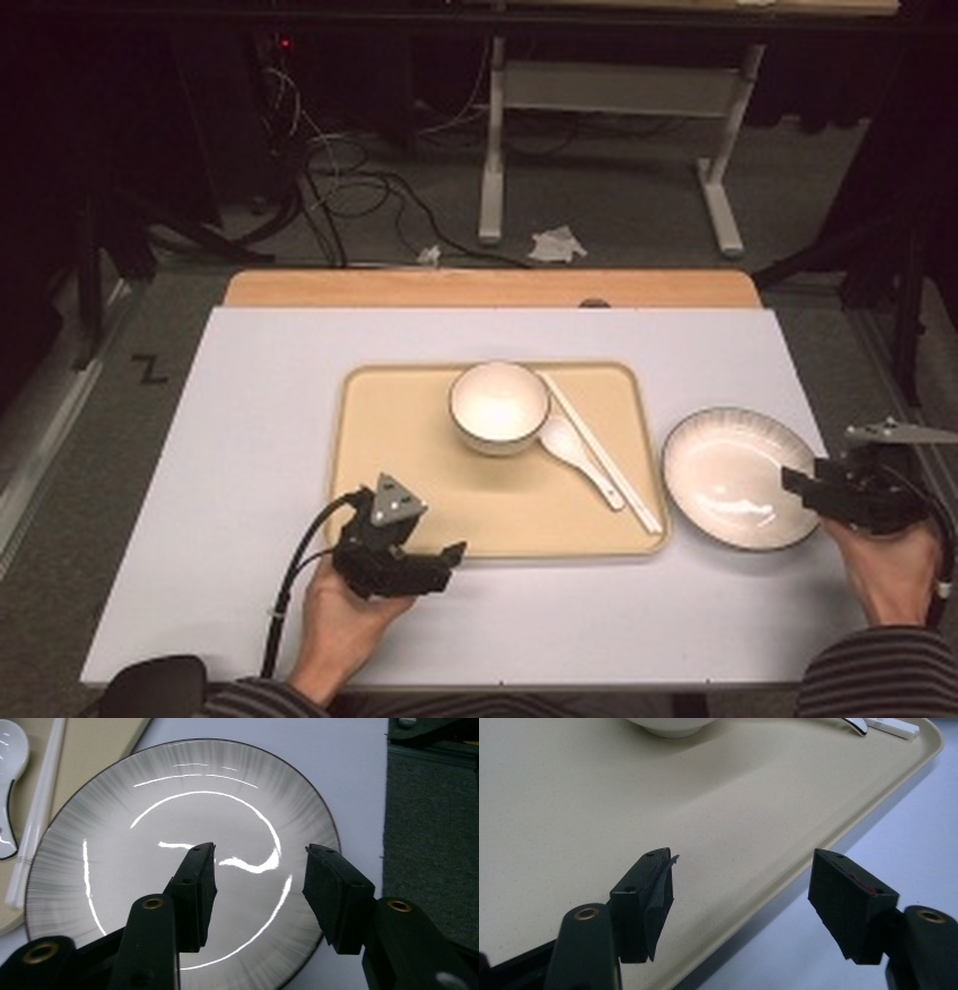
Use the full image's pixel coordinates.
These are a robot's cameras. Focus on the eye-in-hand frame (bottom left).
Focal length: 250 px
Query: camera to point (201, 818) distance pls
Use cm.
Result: Close to 21.4 cm.
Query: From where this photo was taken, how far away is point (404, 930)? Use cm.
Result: Looks like 6.3 cm.
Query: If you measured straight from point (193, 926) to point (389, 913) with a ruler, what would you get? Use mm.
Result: 59 mm or so.
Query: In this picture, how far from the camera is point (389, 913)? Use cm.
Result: Approximately 6.9 cm.
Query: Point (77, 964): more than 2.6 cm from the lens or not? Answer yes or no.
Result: Yes
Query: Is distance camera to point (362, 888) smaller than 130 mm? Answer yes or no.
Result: Yes
